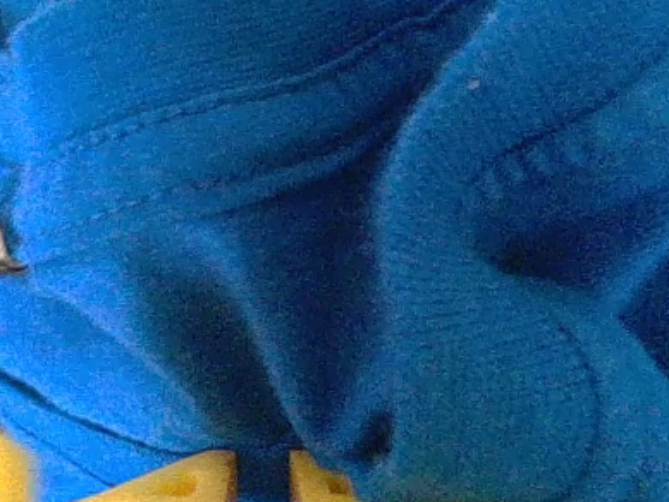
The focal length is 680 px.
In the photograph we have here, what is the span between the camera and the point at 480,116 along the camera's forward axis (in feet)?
0.22

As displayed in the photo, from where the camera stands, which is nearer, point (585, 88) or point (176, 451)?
point (585, 88)

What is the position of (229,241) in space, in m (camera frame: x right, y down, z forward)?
(-0.012, -0.001, 0.077)

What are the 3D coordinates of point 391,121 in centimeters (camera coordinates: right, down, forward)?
(0.7, -1.5, 8.1)

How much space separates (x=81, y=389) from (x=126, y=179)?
0.04 meters

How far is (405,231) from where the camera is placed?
0.217 ft

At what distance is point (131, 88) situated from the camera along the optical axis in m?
0.08

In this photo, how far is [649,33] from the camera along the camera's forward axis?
0.222ft

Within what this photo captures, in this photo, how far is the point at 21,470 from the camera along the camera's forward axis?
14.5cm

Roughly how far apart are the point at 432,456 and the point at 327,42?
0.157ft

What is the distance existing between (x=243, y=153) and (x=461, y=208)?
0.03 m

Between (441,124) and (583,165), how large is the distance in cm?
1.5

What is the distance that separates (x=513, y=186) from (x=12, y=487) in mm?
130

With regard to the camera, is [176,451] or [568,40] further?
[176,451]

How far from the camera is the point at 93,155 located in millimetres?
77

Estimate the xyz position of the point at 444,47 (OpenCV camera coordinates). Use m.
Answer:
(0.013, -0.024, 0.081)

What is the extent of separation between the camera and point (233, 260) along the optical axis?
77mm

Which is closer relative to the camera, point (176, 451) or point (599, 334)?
point (599, 334)

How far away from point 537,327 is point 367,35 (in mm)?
39

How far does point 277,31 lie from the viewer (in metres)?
0.08

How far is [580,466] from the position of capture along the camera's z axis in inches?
2.64
